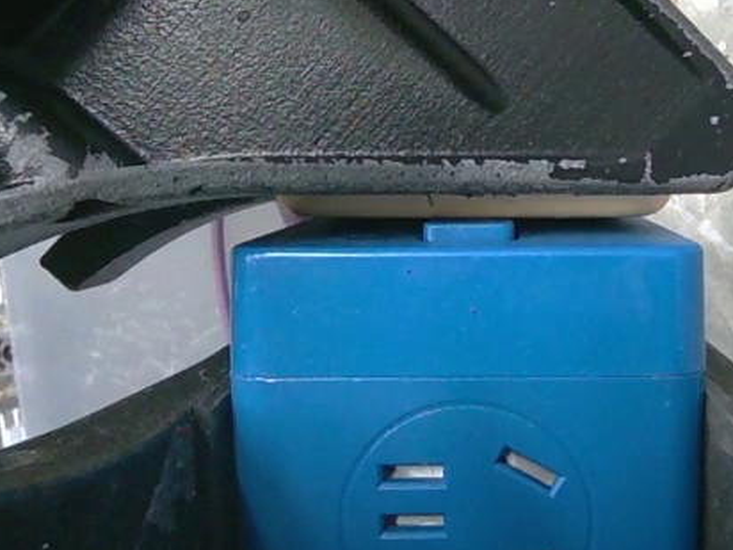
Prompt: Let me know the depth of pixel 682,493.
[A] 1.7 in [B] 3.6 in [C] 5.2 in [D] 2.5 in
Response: B

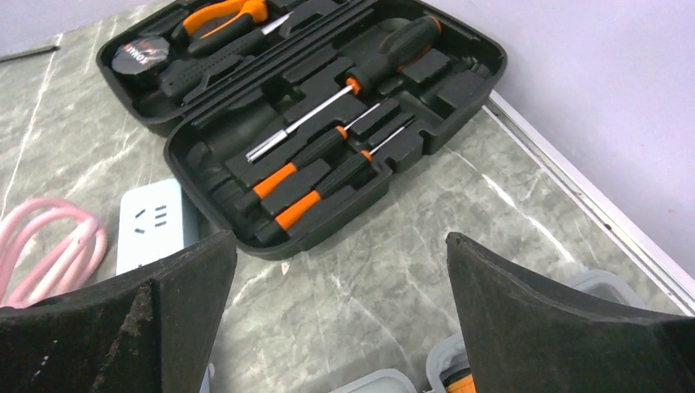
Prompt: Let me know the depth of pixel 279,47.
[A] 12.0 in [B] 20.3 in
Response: A

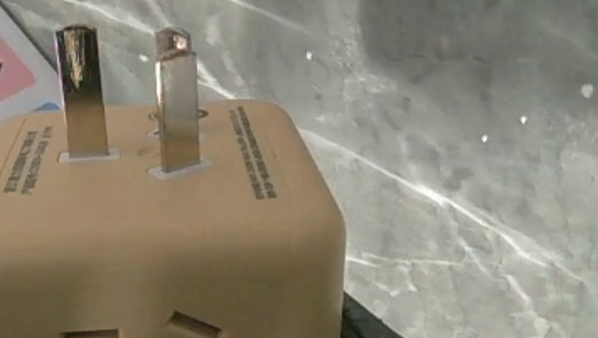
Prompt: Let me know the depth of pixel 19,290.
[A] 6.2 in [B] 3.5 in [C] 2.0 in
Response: B

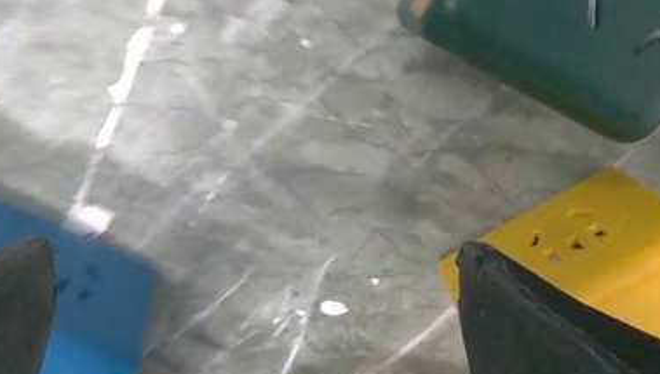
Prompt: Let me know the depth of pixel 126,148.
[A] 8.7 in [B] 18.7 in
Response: A

